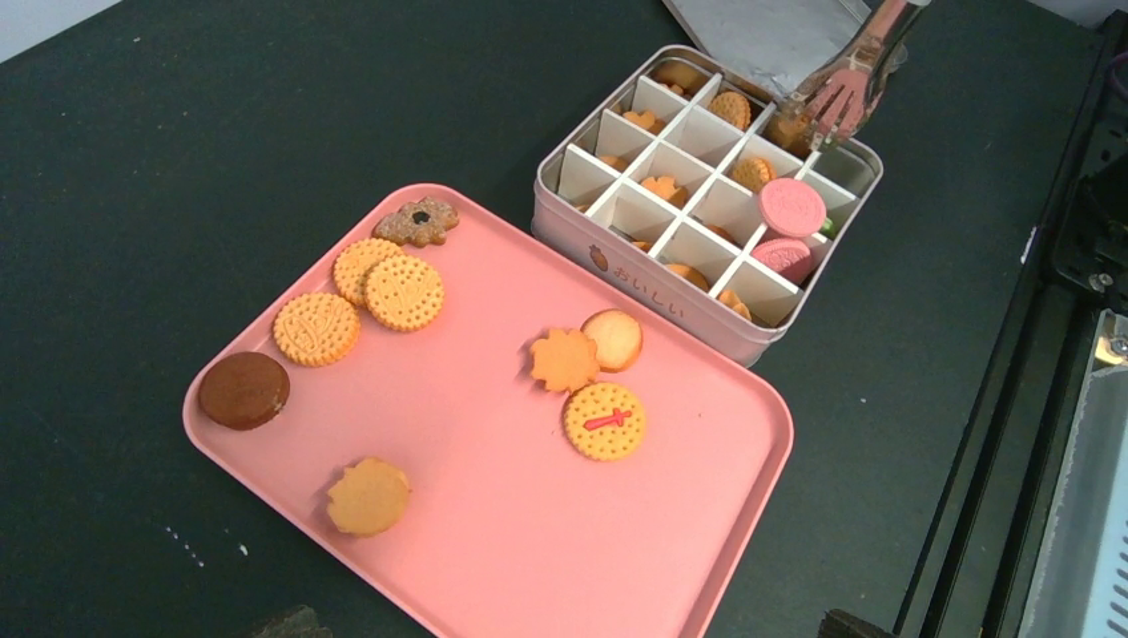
Would a person facing the camera need to reach to their right to get the pink cookie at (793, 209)?

no

Would the compartmented box at (714, 238) take up less room on the table than the pink cookie?

no

Would placing the compartmented box at (714, 238) require more free space than placing the pink cookie?

yes

Suppose the robot wants the pink cookie to leave its view as fast as possible. Should it rotate the camera right or left?

left

